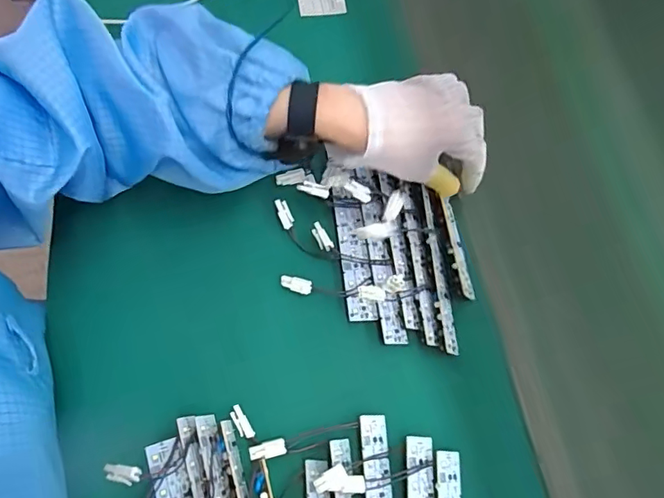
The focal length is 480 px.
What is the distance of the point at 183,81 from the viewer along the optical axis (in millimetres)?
335

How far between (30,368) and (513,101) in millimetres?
857

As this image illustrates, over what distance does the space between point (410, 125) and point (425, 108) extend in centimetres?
2.1

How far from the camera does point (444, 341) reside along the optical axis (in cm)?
38.5

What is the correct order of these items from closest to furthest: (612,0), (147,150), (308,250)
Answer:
(147,150), (308,250), (612,0)

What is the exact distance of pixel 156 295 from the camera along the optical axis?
15.59 inches

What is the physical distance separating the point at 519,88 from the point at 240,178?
0.664 meters

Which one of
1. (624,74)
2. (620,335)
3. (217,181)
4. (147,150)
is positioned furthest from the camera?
(624,74)

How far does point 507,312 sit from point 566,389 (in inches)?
3.65

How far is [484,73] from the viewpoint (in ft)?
2.788

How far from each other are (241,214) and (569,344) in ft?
1.167

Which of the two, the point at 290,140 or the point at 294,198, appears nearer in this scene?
the point at 290,140

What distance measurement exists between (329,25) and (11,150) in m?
0.534

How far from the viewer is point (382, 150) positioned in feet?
1.149

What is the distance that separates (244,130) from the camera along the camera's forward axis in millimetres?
343

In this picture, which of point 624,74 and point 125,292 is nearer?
point 125,292

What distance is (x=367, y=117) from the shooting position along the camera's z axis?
1.112 feet

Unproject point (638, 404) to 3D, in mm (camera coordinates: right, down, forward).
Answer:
(288, 148, 479)

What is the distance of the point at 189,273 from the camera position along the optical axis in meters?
0.403

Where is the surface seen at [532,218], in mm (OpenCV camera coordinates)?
(205, -31, 519)

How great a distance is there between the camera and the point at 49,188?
0.288 meters

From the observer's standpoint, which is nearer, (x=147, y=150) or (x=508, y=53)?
(x=147, y=150)

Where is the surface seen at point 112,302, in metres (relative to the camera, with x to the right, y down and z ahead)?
(-0.184, 0.045, 0.387)
